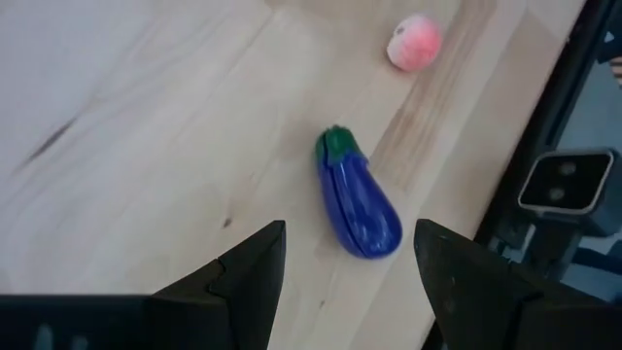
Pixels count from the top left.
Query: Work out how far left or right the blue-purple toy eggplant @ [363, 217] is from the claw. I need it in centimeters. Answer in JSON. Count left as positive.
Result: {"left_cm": -1.4}
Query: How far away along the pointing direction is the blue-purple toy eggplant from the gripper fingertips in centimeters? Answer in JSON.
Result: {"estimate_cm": 4.4}
